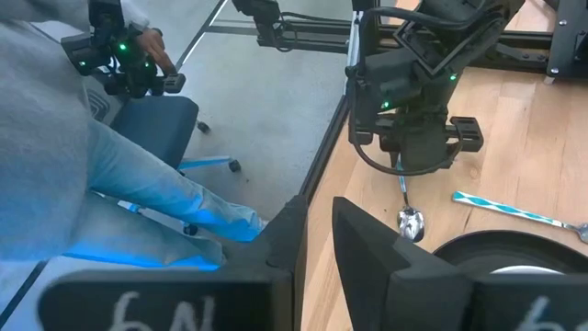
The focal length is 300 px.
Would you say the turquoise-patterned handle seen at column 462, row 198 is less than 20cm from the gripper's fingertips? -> nope
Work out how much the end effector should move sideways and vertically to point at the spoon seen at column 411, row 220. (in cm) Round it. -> 17cm to the right / 18cm down
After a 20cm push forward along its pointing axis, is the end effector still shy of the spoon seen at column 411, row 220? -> yep
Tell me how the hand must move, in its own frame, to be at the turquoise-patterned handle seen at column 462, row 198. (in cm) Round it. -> 24cm to the right / 15cm down / 30cm forward
